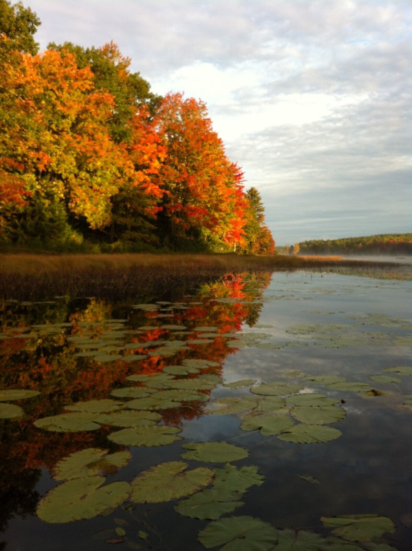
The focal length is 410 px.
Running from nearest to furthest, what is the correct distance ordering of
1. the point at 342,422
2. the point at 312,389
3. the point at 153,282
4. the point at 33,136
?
the point at 342,422 → the point at 312,389 → the point at 153,282 → the point at 33,136

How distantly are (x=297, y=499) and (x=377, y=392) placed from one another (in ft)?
5.93

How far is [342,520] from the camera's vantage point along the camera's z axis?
6.00ft

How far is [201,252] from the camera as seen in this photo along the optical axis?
97.0 feet

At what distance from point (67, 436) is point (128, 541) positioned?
118 cm

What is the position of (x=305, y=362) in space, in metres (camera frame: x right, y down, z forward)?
(1.11, 0.98, 4.61)

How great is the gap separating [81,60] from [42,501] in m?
27.5

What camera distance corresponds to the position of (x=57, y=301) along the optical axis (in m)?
9.68

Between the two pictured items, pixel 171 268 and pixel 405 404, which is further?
pixel 171 268

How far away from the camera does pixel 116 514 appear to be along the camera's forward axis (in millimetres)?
1874

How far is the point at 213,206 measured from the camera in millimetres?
30219

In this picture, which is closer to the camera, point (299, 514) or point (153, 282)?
point (299, 514)

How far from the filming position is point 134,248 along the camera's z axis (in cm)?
2436

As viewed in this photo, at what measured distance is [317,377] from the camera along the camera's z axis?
3908 millimetres

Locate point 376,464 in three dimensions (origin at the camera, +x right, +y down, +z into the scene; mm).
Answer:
(970, 1077, 2342)

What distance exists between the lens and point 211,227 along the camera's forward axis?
99.4 ft

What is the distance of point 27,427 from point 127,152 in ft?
78.7

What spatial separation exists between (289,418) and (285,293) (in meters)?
9.46

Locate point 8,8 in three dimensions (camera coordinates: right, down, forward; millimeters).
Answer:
(-7335, -9899, 15250)

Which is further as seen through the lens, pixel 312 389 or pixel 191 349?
pixel 191 349

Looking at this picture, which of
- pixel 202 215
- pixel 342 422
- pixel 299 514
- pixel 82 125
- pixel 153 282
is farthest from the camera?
pixel 202 215

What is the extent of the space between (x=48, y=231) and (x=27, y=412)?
18.5 meters

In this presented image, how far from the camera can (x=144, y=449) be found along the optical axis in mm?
2535
